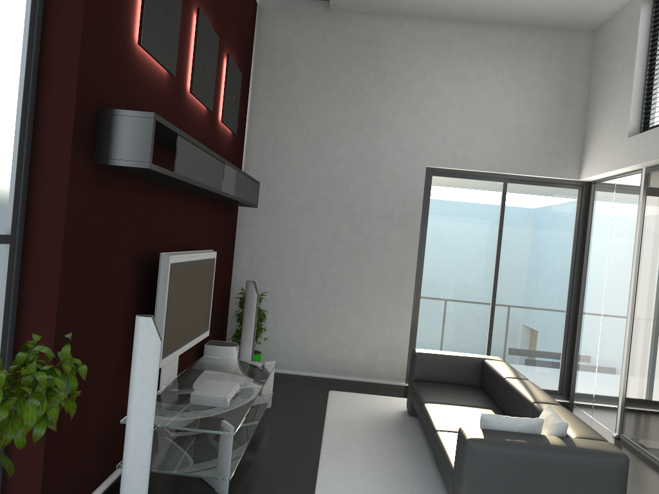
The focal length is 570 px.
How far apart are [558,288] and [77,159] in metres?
5.92

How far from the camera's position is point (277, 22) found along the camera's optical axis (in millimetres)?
7010

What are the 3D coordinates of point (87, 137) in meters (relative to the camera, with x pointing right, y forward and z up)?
(-1.26, 2.97, 0.57)

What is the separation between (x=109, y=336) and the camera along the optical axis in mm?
3482

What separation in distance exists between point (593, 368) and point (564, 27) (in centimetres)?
404

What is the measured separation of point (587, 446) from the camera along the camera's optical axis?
323cm

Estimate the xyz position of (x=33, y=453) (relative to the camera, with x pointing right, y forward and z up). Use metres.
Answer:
(-1.47, 2.83, -1.02)

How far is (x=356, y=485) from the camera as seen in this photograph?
3.97 m

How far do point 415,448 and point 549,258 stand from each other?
3.37 metres

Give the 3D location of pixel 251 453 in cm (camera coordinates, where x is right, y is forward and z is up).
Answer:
(-60, 439, -159)

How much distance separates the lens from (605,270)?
6344 mm

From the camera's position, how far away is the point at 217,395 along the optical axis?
4.09 meters

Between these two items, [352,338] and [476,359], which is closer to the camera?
[476,359]

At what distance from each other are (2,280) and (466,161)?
5.46 metres

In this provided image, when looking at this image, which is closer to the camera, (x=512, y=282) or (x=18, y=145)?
(x=18, y=145)

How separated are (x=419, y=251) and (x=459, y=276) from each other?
23.1 inches

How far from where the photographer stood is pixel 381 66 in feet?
22.9

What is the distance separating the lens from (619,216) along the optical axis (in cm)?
613

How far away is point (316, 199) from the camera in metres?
7.02

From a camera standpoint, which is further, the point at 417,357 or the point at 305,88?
the point at 305,88

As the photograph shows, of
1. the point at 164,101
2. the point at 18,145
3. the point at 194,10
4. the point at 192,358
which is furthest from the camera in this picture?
the point at 192,358

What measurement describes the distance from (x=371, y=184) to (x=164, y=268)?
3.63 meters

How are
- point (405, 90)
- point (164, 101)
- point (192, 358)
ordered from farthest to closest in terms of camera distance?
1. point (405, 90)
2. point (192, 358)
3. point (164, 101)
